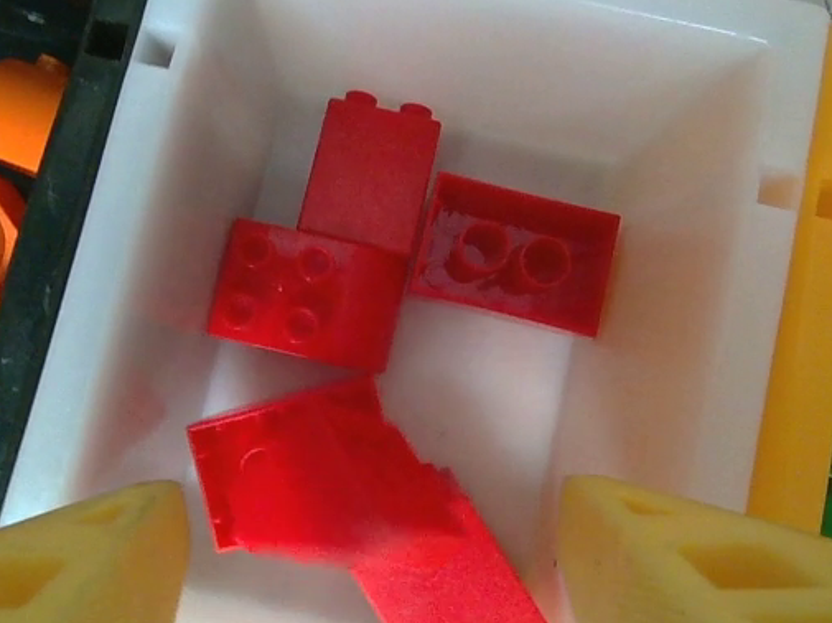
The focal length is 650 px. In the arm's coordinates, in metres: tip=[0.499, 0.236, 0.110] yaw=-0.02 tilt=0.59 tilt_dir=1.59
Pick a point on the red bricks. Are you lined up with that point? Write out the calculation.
Red bricks: at (312, 297)
Spot straight below the gripper: (377, 457)
Offset right in the picture ≈ -0.016 m
Offset up in the picture ≈ 0.038 m
Picture right, in the arm's axes = (cos(yaw), sin(yaw)) = (cos(-0.02), sin(-0.02)) = (1.000, -0.020)
Picture up, in the arm's axes = (-sin(yaw), cos(yaw)) = (0.020, 1.000)
Move = offset right × picture right + offset up × picture up = -0.016 × (1.000, -0.020) + 0.038 × (0.020, 1.000) = (-0.015, 0.038) m
Target = tip + move = (0.499, 0.236) + (-0.015, 0.038) = (0.484, 0.274) m
Distance to move = √((-0.015)² + 0.038²) = 0.041 m
Lined up (within 0.02 m)? 0.041 ≥ 0.02, so no
